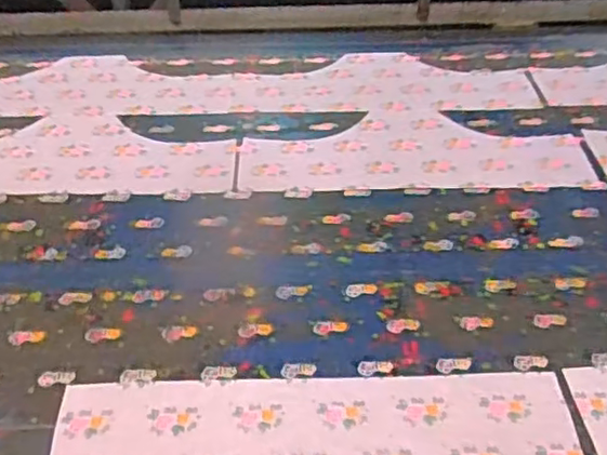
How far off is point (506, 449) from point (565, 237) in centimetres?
29.2

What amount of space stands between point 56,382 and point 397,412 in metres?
0.323

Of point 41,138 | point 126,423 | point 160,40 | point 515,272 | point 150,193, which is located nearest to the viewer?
point 126,423

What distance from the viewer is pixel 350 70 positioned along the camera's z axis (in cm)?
108.4

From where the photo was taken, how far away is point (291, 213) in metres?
0.827

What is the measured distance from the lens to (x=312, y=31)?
49.48 inches

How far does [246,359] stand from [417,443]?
0.180 metres

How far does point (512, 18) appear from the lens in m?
1.230

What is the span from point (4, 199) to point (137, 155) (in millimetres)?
177

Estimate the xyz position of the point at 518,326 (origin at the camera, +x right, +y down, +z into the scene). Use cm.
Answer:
(22.0, 10.1, 68.7)

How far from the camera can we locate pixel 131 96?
40.89 inches

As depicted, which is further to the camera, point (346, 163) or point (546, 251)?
point (346, 163)

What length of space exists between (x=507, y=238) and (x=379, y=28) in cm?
61.6

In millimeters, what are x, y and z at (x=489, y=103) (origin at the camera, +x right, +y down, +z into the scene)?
(281, -188, 1005)

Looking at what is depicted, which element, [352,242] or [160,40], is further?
[160,40]

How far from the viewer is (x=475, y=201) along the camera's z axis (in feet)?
2.733

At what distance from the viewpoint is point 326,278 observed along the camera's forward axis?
0.740m

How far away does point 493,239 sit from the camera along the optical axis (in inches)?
30.69

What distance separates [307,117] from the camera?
989mm

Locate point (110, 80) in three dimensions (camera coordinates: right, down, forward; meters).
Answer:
(-0.310, -0.237, 1.078)

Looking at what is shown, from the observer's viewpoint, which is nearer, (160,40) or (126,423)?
(126,423)

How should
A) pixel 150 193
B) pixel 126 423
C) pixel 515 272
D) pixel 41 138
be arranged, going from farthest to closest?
pixel 41 138
pixel 150 193
pixel 515 272
pixel 126 423

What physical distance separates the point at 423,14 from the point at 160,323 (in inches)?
31.97
